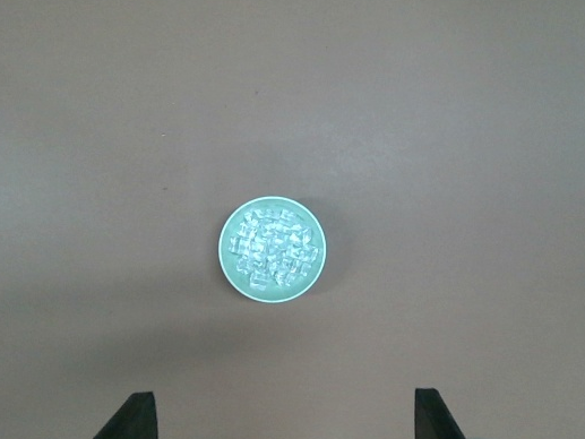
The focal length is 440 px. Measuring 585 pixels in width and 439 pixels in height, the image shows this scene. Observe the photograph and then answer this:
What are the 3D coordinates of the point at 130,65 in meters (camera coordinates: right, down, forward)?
(-0.211, -0.201, 0.589)

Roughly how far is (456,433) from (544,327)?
23.70 inches

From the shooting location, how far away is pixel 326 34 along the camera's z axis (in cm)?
59.0

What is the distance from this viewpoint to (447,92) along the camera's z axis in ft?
1.95

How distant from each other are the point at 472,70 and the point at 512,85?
6.0 centimetres

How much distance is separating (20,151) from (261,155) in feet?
1.03

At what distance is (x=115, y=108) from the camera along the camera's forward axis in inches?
23.30

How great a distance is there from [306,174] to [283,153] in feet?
0.14

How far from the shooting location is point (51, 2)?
0.58 metres

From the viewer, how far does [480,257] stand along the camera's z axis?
60.5 centimetres

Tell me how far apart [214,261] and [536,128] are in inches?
19.08

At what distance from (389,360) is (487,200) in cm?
26.4

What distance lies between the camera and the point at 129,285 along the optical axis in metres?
0.60

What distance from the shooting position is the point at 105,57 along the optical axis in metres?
0.59

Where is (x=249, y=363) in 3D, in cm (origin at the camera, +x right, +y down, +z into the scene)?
(-6.0, 20.2, 60.8)

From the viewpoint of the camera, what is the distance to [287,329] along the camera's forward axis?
60.7cm

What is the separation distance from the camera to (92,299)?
602 mm

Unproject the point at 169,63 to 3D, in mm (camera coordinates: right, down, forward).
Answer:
(-161, -204, 590)
